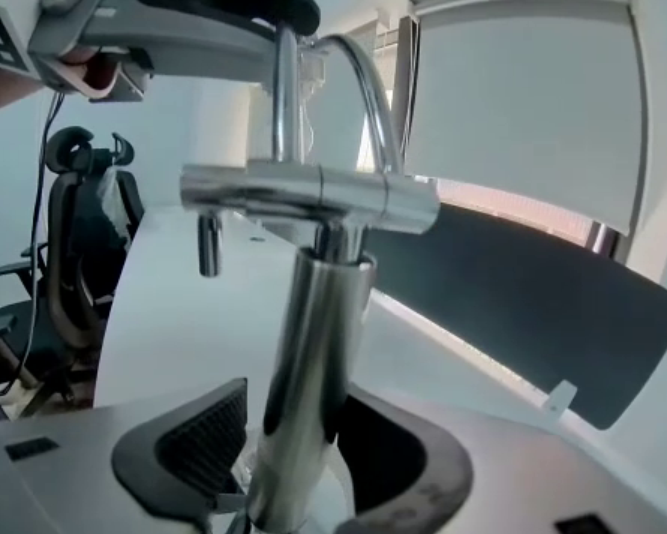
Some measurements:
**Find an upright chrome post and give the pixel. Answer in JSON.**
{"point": [306, 347]}

